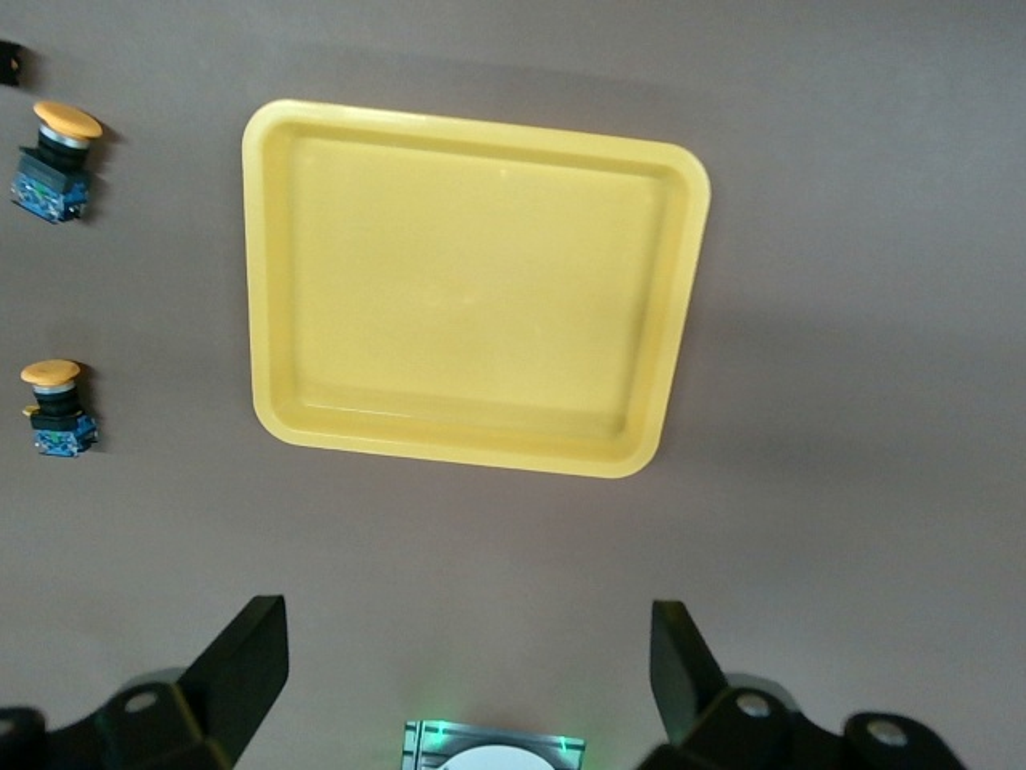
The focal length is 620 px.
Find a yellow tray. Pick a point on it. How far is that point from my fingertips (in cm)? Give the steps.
Where the fingertips would meet: pixel (476, 613), depth: about 16.4 cm
Yellow tray: pixel (465, 448), depth: about 52.0 cm
Forward = object depth - fingertip depth = 52.0 - 16.4 = 35.6 cm
Right of the fingertips: about -3.2 cm
Down from the fingertips: about -0.9 cm
Total distance = sqrt(forward^2 + right^2 + down^2) = sqrt(35.6^2 + (-3.2)^2 + (-0.9)^2) = 35.8 cm
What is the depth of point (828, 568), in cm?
57.8
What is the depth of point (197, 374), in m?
0.526
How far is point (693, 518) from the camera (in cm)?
56.2
